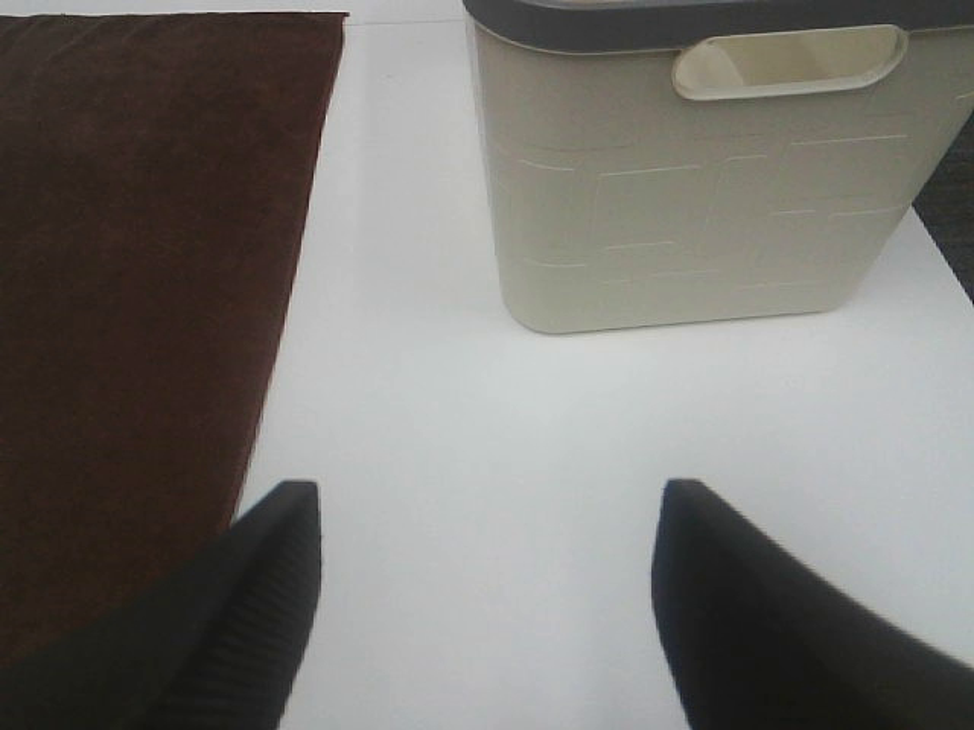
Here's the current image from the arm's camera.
Figure out whether the beige bin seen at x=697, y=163 lies left or right of the hand.
right
Robot self-check: advance 100mm in gripper direction; still short of the beige bin?
yes
My camera shows the beige bin; should I move up or down in this frame to point straight at it?
up
